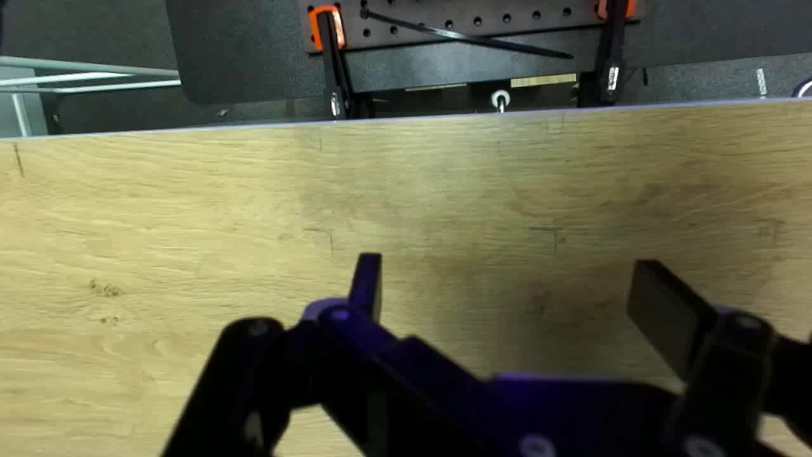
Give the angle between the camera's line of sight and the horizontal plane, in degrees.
71
